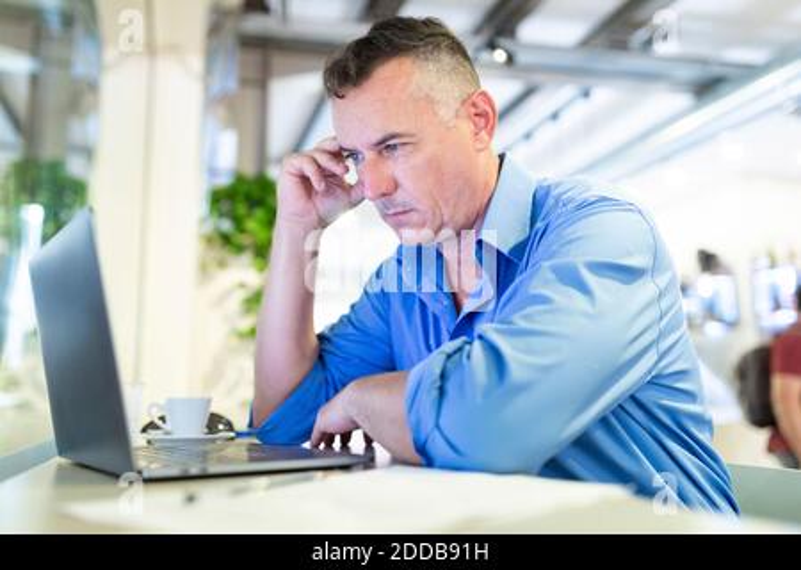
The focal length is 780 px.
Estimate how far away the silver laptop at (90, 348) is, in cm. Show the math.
Endpoints: (79, 210), (367, 464)
Physical size ≈ 35.3 cm
Apparent size = sqrt((367 - 79)^2 + (464 - 210)^2) = 384 px
Depth = focal length * physical size / apparent size = 780 * 35.3 / 384 = 71.7 cm
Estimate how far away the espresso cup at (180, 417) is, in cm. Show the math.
Endpoints: (151, 415), (209, 415)
Physical size ≈ 8.4 cm
Apparent size = 209 - 151 = 58 px
Depth = focal length * physical size / apparent size = 780 * 8.4 / 58 = 113.0 cm
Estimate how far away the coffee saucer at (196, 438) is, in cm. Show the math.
Endpoints: (145, 438), (236, 435)
Physical size ≈ 12.9 cm
Apparent size = sqrt((236 - 145)^2 + (438 - 435)^2) = 91 px
Depth = focal length * physical size / apparent size = 780 * 12.9 / 91 = 110.6 cm
